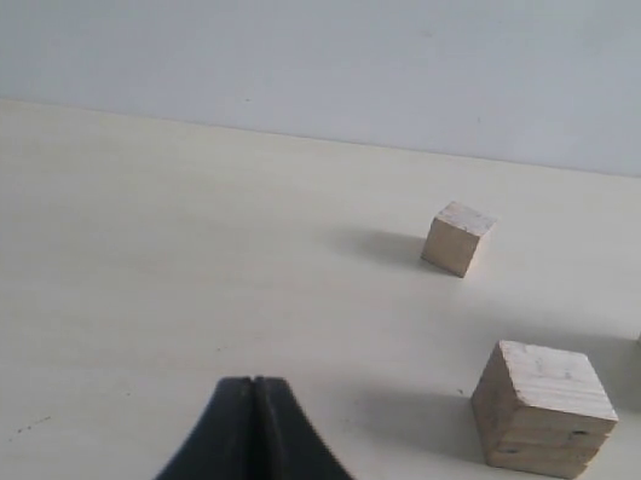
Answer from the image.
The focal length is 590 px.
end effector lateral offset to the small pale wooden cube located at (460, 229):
right 6 in
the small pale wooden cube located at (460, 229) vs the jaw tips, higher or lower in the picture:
higher
